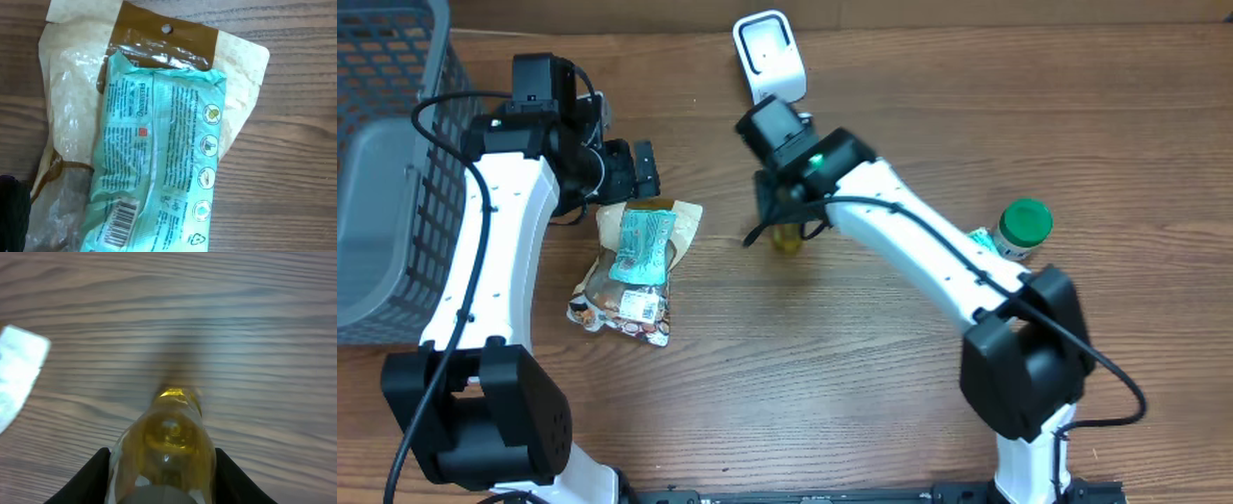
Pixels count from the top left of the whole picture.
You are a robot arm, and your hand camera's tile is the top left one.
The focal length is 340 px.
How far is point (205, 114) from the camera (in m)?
0.207
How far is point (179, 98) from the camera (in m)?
0.203
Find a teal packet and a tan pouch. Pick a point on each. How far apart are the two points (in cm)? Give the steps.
Teal packet: at (154, 158), depth: about 20.1 cm
Tan pouch: at (165, 45), depth: about 22.3 cm
Difference across the image: about 7.0 cm
Depth difference = 22.3 - 20.1 = 2.2 cm
Distance = sqrt(difference across the image^2 + depth difference^2) = sqrt(7.0^2 + 2.2^2) = 7.3 cm
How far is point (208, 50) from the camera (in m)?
0.232
